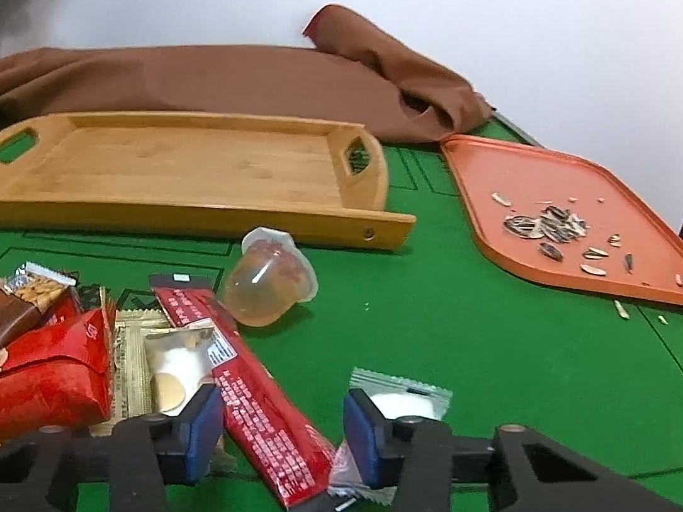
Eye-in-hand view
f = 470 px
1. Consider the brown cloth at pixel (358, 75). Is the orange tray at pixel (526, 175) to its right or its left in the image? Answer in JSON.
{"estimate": "right"}
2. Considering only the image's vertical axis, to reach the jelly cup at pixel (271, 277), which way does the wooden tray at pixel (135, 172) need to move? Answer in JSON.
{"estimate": "down"}
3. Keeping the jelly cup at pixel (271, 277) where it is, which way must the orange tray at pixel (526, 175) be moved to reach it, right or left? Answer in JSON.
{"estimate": "left"}
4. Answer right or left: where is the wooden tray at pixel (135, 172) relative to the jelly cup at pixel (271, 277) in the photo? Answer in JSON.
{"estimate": "left"}
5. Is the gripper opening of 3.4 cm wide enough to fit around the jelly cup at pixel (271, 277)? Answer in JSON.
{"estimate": false}
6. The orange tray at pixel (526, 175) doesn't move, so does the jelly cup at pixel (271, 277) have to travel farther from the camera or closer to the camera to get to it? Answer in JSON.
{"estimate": "farther"}
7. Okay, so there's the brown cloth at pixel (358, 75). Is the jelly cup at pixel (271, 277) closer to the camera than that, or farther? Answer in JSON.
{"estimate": "closer"}
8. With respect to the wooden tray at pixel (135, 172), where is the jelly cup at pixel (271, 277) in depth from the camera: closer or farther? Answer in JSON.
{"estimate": "closer"}
